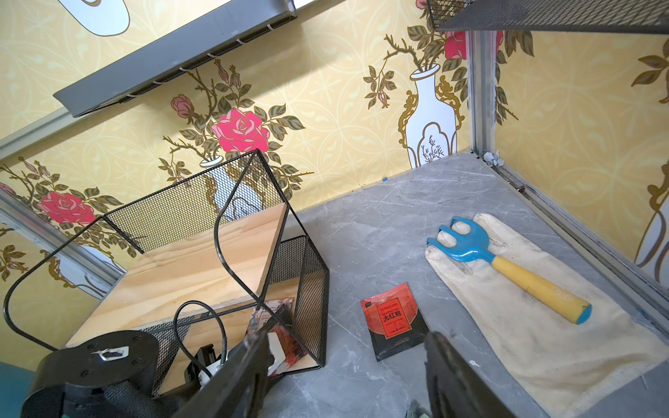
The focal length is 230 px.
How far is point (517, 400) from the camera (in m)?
0.240
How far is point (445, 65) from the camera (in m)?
0.519
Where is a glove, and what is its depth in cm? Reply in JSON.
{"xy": [506, 337], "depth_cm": 28.0}
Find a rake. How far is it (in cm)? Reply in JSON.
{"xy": [535, 285], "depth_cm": 28.8}
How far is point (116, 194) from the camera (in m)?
0.632
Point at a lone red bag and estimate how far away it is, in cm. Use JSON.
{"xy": [395, 322], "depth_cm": 33.5}
